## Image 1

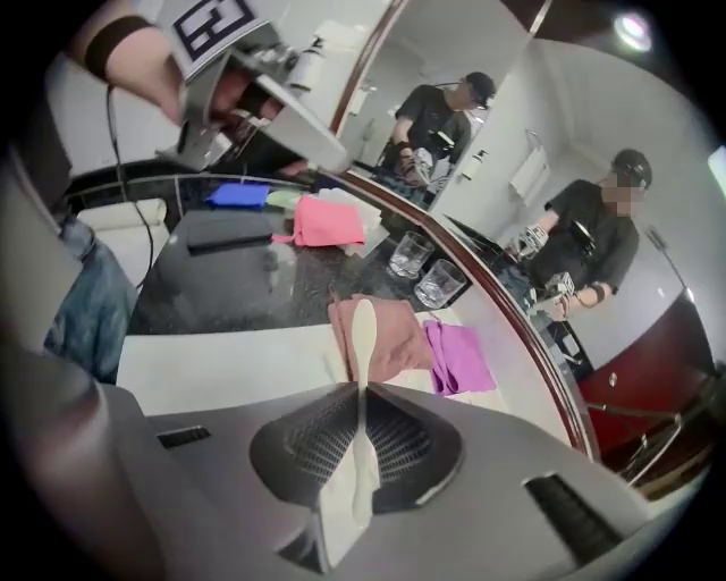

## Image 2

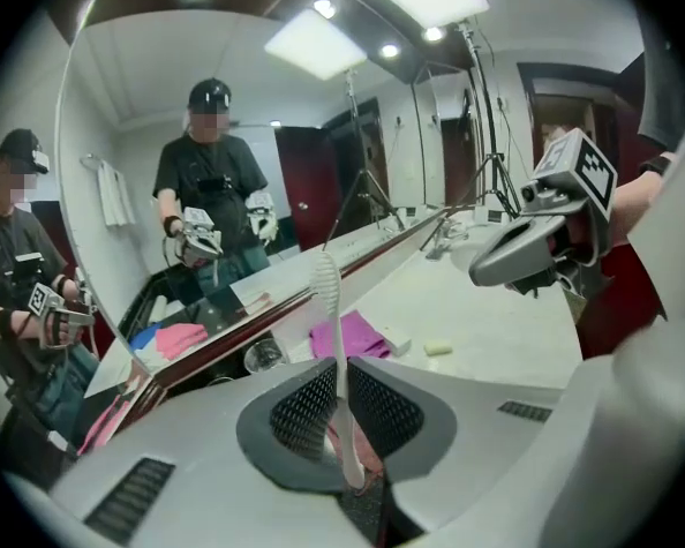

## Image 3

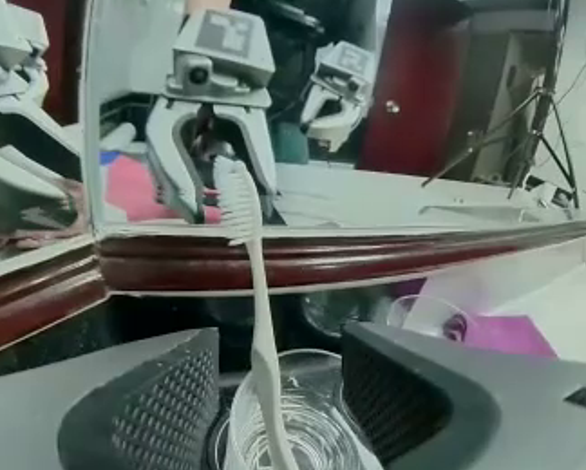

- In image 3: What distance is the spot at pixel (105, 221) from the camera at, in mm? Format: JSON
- {"estimate_mm": 126}
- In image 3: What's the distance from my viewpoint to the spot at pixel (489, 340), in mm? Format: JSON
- {"estimate_mm": 276}
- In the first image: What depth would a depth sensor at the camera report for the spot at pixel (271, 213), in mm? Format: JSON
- {"estimate_mm": 384}
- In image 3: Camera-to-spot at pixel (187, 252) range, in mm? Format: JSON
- {"estimate_mm": 143}
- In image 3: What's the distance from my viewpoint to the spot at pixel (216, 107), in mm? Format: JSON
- {"estimate_mm": 217}
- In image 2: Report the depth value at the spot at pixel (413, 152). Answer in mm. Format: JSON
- {"estimate_mm": 1215}
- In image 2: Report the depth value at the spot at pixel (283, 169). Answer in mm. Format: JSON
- {"estimate_mm": 1519}
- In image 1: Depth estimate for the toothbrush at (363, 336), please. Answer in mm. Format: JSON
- {"estimate_mm": 96}
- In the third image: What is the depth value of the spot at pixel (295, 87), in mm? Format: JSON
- {"estimate_mm": 700}
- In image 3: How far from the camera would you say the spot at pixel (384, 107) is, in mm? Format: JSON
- {"estimate_mm": 1560}
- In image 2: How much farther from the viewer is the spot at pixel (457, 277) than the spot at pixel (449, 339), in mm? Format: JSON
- {"estimate_mm": 207}
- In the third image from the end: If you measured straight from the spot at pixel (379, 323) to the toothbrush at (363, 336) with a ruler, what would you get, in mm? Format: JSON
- {"estimate_mm": 182}
